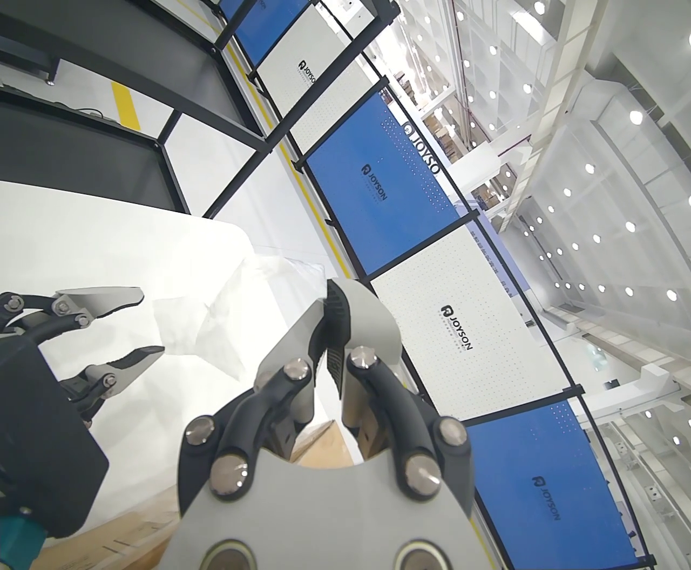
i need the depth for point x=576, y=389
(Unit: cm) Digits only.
167.8
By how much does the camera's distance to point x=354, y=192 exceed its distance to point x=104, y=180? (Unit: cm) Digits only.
177.9
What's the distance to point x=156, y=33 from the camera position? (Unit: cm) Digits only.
52.9
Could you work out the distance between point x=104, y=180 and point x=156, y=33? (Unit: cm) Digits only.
37.1
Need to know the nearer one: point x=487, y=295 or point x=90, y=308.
point x=90, y=308
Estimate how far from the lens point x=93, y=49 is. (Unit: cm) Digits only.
34.3
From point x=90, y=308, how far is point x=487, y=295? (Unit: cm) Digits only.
221.8
